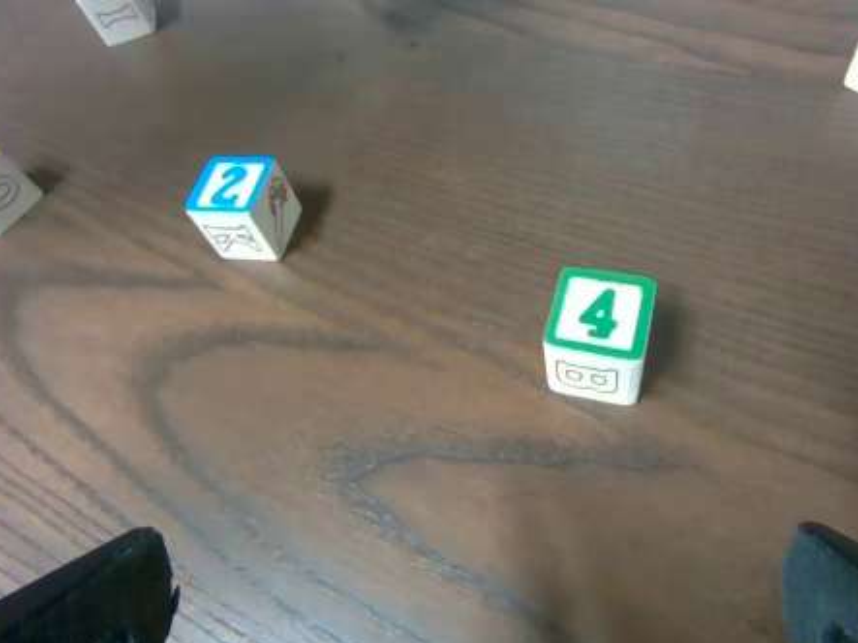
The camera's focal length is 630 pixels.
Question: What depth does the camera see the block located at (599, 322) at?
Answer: About 18.7 cm.

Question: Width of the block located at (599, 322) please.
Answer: About 2.9 cm.

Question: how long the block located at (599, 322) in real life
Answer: About 4.2 cm.

